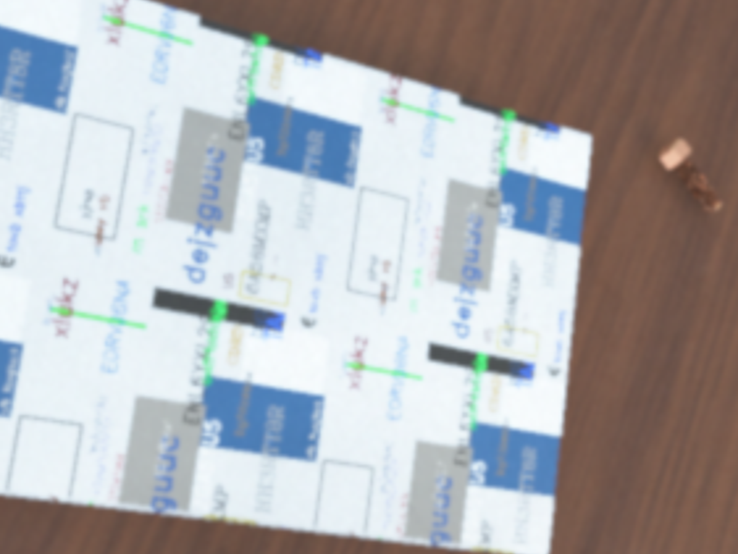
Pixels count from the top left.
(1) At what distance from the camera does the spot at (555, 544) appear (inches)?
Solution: 10.8 inches
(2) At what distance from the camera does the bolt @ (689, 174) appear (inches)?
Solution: 12.2 inches
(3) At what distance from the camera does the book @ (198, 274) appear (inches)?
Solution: 9.0 inches
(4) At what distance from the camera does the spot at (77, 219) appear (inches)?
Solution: 8.7 inches
